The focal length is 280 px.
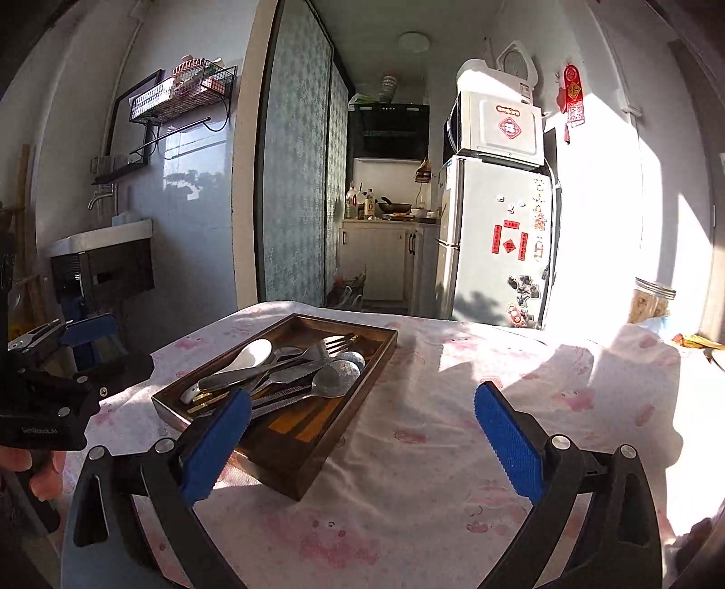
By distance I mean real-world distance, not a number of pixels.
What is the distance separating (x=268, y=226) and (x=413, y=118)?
185.6 cm

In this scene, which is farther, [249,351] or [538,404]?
[249,351]

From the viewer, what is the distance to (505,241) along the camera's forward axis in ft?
2.75

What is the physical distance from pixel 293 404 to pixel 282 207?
1.06 meters

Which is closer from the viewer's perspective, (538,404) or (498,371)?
(538,404)

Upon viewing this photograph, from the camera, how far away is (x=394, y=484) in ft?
0.58

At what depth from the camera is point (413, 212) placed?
2140 mm

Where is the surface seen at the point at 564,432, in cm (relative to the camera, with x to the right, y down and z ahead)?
(20.8, 13.1, 20.5)

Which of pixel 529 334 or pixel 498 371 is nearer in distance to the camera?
pixel 498 371

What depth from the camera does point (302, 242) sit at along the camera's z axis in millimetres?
1443

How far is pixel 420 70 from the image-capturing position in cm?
184.3

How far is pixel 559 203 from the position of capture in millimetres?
781

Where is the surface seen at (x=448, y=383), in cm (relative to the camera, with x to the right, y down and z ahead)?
(10.4, 9.4, 31.3)

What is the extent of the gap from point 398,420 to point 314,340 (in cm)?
18.6

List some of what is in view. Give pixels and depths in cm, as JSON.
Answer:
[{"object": "fork", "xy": [333, 347], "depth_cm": 34.9}, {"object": "serrated knife", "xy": [290, 374], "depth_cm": 27.8}]

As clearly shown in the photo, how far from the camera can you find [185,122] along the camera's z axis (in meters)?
0.62

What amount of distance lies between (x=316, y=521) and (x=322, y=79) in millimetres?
1997

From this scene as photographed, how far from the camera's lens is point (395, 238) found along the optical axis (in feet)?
7.06
